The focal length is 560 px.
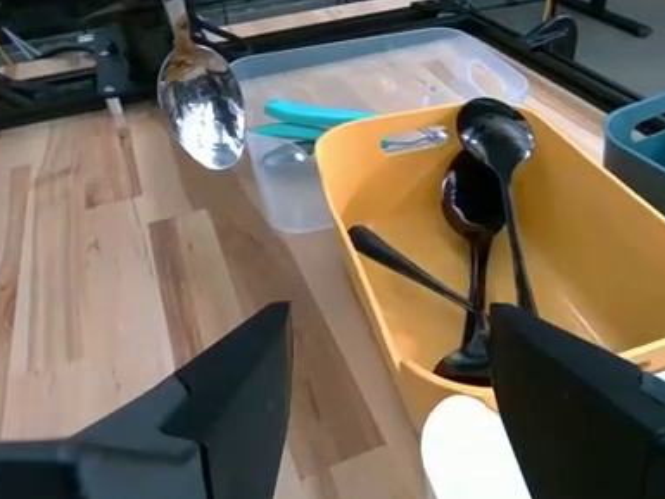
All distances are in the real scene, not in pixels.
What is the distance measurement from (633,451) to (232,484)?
0.046 metres

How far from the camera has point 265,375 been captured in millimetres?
82

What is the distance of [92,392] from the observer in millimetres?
303

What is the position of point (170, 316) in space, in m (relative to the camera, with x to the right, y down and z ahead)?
(-0.098, 0.040, 0.343)

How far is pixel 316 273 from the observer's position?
363 mm

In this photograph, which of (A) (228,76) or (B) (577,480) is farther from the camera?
(A) (228,76)

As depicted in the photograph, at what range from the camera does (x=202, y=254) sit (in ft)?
1.260

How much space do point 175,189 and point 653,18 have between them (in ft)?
10.905

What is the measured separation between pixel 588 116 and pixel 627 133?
16.2cm

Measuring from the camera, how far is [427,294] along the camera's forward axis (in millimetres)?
337

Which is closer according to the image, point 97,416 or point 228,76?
point 228,76

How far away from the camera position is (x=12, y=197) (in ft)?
1.488

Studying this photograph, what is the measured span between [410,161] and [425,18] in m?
0.402

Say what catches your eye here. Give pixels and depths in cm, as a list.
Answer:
- teal-handled spoon (190, 63): 23.8 cm
- yellow tray (645, 252): 26.6 cm

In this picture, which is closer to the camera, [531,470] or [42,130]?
[531,470]

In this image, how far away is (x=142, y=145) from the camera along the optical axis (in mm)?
503

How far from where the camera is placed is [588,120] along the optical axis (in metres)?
0.487

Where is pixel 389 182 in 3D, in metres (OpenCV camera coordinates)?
(0.037, -0.044, 0.366)
